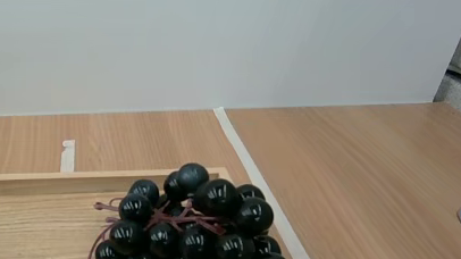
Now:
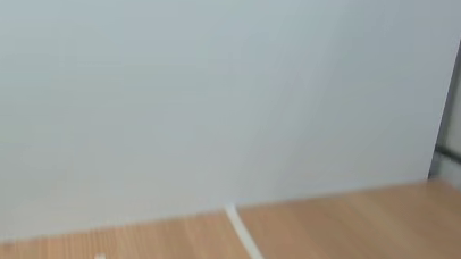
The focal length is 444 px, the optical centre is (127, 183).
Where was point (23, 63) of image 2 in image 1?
out of view
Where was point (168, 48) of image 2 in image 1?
out of view
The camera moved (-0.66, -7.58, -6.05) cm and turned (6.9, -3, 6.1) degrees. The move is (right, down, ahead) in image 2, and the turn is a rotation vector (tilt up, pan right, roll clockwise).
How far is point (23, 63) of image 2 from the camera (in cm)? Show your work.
Match in image 1: out of view, so can't triangulate
Depth ≈ 50.8 cm
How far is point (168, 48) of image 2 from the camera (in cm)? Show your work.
Match in image 1: out of view, so can't triangulate
Depth ≈ 52.1 cm
